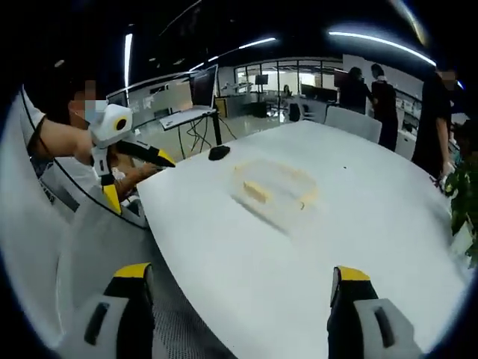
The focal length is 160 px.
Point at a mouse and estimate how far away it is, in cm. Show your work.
Pixel: (219, 152)
Edges: (208, 156), (230, 148)
Apparent size = √((230 − 208)² + (156 − 148)²) = 23 px
Real size ≈ 9.3 cm
Depth = focal length × real size ÷ apparent size = 160 × 9.3 ÷ 23 = 64.7 cm
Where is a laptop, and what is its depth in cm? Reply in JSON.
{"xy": [196, 93], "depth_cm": 83.2}
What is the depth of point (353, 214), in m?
0.304
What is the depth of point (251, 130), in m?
3.377
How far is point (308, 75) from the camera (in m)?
3.507
